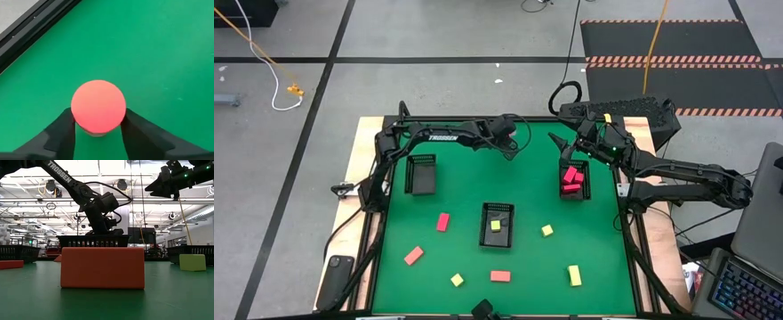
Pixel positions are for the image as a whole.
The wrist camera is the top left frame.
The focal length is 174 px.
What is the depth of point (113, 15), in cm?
17.4
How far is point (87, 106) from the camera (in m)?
0.092
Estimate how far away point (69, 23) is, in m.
0.177
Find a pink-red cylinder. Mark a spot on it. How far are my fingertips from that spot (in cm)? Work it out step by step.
Where the fingertips would meet: at (98, 117), depth ~ 11.0 cm
Pink-red cylinder: at (98, 106), depth ~ 9.1 cm
Ahead = object depth - fingertip depth = 9.1 - 11.0 = -1.9 cm
Right of the fingertips ~ -0.2 cm
Down from the fingertips ~ -0.9 cm
Straight-line distance = sqrt(ahead**2 + right**2 + down**2) = sqrt((-1.9)**2 + (-0.2)**2 + (-0.9)**2) = 2.1 cm
